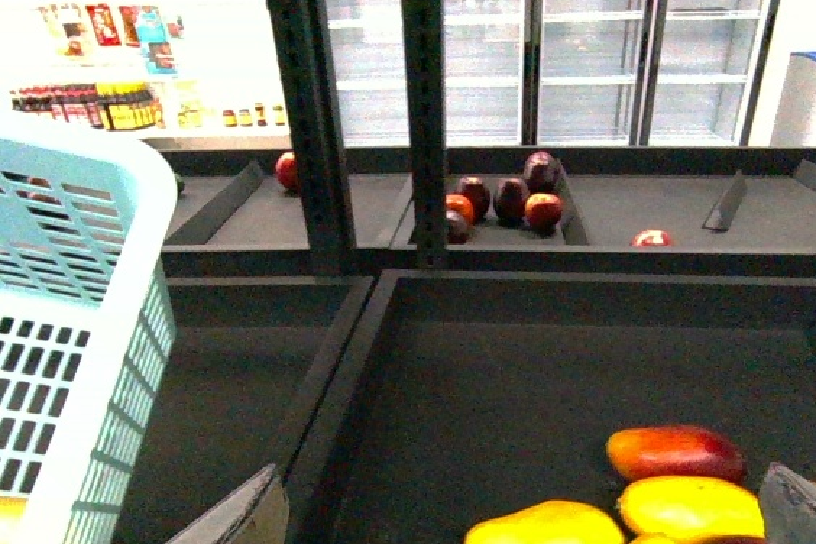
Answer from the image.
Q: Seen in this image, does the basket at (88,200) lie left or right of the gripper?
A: left
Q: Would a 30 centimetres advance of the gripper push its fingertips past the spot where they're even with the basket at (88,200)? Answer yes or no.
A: yes
